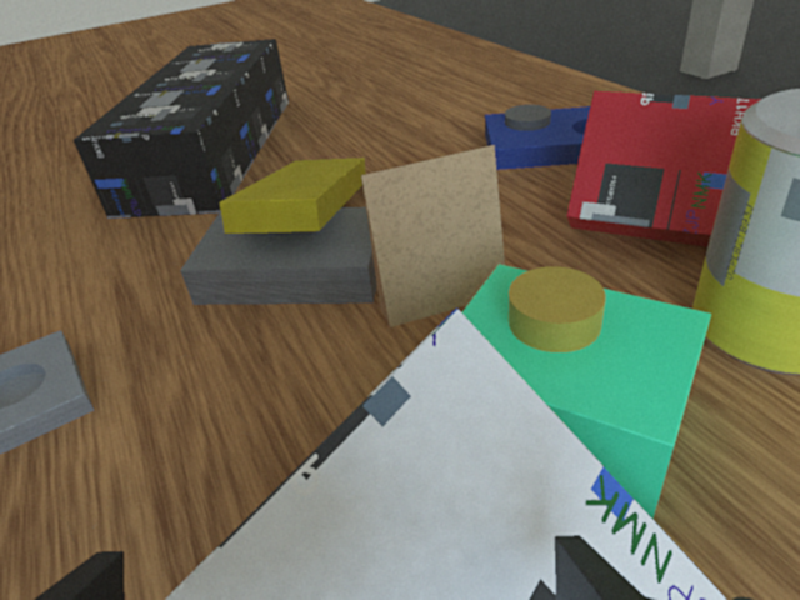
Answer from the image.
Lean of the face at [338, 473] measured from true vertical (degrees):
51
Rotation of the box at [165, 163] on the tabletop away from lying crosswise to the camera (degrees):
86
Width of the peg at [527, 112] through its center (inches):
1.5
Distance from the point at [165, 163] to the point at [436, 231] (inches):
9.1
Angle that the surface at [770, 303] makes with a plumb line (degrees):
0
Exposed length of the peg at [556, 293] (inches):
0.6
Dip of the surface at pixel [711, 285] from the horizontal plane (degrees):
90
